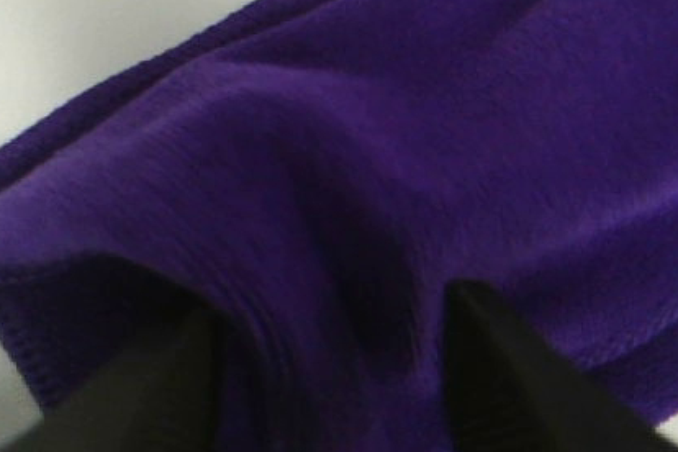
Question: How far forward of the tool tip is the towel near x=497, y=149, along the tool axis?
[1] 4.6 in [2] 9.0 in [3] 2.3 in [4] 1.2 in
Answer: 4

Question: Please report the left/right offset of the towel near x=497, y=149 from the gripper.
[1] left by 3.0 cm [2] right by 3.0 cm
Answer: 2

